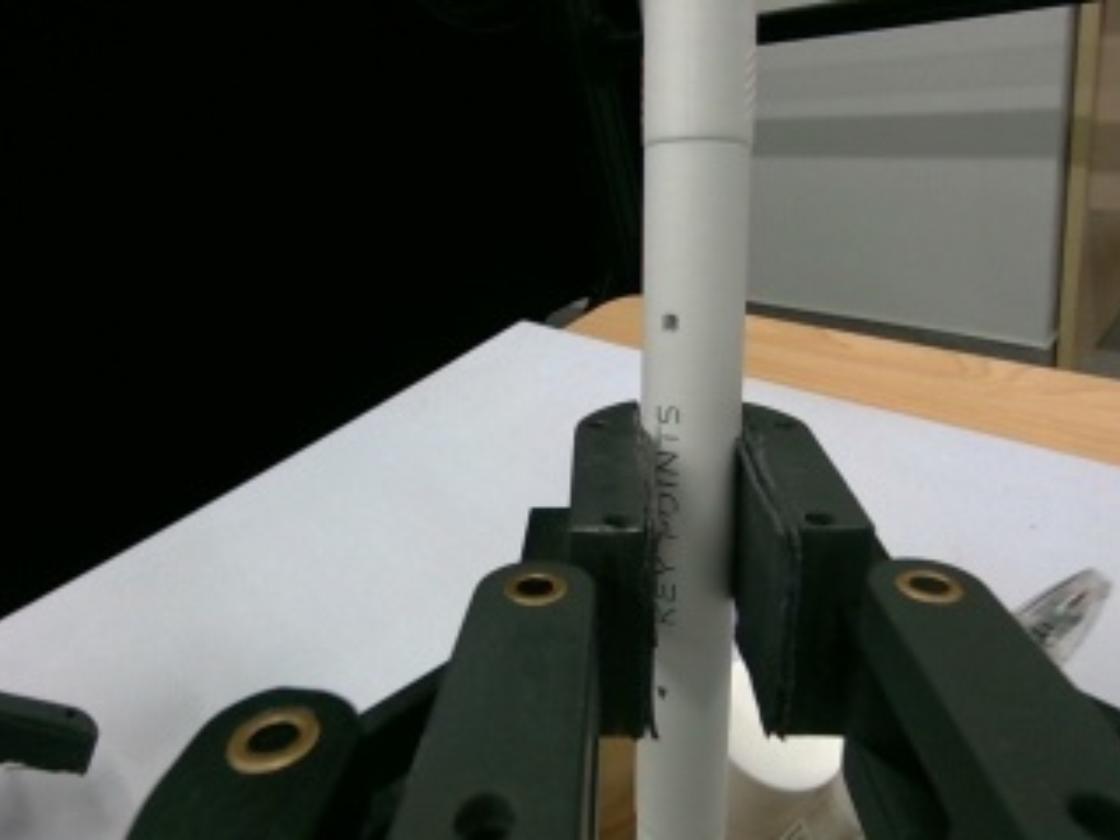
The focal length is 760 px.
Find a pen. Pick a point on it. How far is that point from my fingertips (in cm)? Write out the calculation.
Where the fingertips would meet: pixel (678, 463), depth ≈ 11.2 cm
Pen: pixel (694, 330), depth ≈ 8.9 cm
Ahead = object depth - fingertip depth = 8.9 - 11.2 = -2.3 cm
Right of the fingertips ≈ 0.0 cm
Down from the fingertips ≈ -1.7 cm
Straight-line distance = sqrt(ahead^2 + right^2 + down^2) = sqrt((-2.3)^2 + 0.0^2 + (-1.7)^2) = 2.9 cm
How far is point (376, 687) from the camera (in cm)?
28.7
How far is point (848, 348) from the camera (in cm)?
45.9
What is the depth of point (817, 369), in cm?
44.7
